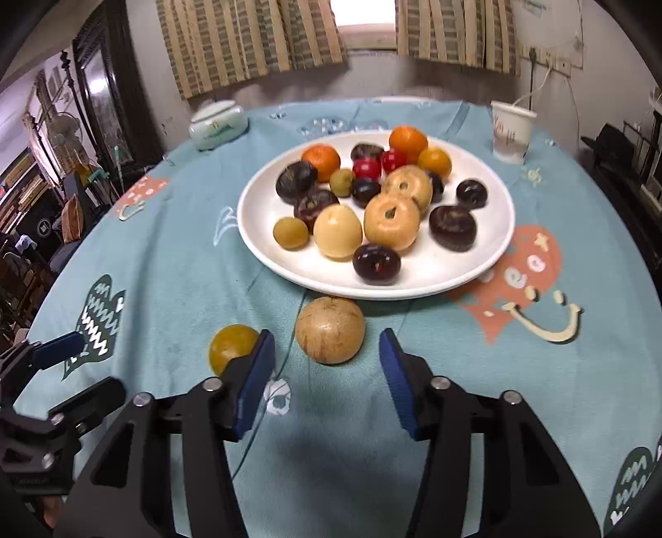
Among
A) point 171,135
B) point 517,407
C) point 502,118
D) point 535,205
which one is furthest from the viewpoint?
point 171,135

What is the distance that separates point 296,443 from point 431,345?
0.099 metres

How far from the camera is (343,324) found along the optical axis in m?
0.136

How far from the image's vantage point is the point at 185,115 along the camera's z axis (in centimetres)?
109.9

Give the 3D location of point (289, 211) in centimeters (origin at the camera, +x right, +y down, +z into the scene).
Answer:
(-3.8, -5.9, 24.8)

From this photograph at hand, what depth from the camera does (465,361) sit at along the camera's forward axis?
0.129 meters

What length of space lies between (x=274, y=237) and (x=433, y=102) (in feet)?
1.631

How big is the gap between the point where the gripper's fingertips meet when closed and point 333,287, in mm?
32

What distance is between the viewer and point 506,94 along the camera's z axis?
644mm

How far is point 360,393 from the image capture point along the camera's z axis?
13.4 cm

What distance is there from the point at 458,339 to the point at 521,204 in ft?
0.621

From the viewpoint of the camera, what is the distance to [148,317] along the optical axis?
0.194 m

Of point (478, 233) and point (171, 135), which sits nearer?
point (478, 233)

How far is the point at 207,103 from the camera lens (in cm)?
102.8

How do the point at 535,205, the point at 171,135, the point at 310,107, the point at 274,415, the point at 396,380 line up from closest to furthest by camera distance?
the point at 396,380
the point at 274,415
the point at 535,205
the point at 310,107
the point at 171,135

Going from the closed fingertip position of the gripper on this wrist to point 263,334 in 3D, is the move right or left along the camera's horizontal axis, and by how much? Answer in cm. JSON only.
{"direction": "left", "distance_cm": 3.1}

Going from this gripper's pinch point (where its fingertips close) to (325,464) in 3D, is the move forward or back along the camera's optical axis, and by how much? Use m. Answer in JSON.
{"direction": "back", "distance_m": 0.019}

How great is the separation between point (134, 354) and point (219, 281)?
10.8 cm

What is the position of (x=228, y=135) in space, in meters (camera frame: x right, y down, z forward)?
(-0.209, -0.284, 0.450)

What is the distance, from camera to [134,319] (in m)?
0.193

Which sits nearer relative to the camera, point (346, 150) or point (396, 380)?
point (396, 380)

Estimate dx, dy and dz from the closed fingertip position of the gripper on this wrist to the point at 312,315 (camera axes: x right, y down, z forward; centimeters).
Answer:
(-1.0, -1.1, 1.1)

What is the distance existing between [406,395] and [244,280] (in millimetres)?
161

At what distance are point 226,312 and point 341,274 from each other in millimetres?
94

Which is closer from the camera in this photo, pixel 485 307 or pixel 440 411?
pixel 440 411

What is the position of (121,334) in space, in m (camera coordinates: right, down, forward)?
(-0.200, 0.062, 0.182)

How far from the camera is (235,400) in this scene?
0.071 meters
